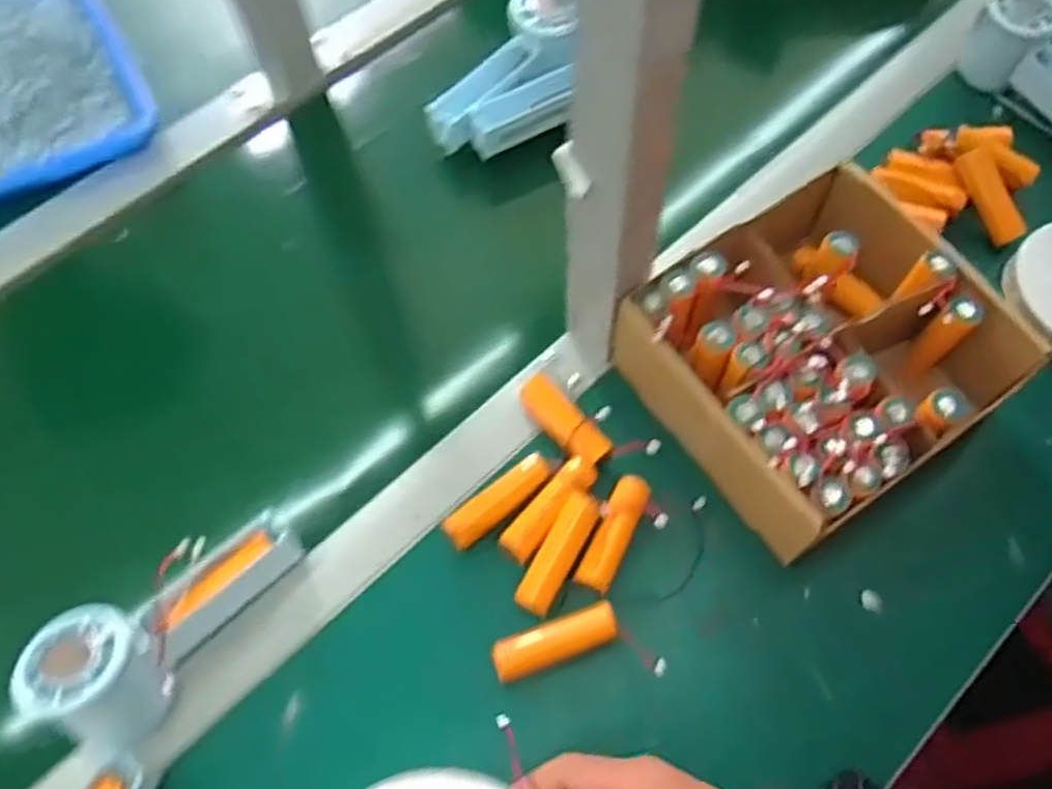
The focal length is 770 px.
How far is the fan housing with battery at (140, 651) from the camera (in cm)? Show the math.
Opposite edges: (269, 518), (79, 746)
Physical span ~ 16.8 cm
Span in pixels = sqrt((269 - 79)**2 + (746 - 518)**2) = 297 px
Distance from the camera = focal length * physical span / span in pixels = 770 * 16.8 / 297 = 43.6 cm
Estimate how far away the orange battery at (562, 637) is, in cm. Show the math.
Opposite edges: (493, 666), (616, 617)
Physical span ~ 7.8 cm
Span in pixels = sqrt((616 - 493)**2 + (666 - 617)**2) = 132 px
Distance from the camera = focal length * physical span / span in pixels = 770 * 7.8 / 132 = 45.5 cm
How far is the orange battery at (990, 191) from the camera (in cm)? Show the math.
Opposite edges: (967, 149), (1013, 242)
Physical span ~ 7.5 cm
Span in pixels = sqrt((1013 - 967)**2 + (242 - 149)**2) = 104 px
Distance from the camera = focal length * physical span / span in pixels = 770 * 7.5 / 104 = 55.5 cm
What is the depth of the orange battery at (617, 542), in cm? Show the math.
Opposite edges: (640, 477), (588, 588)
Physical span ~ 7.5 cm
Span in pixels = sqrt((640 - 588)**2 + (588 - 477)**2) = 123 px
Distance from the camera = focal length * physical span / span in pixels = 770 * 7.5 / 123 = 47.0 cm
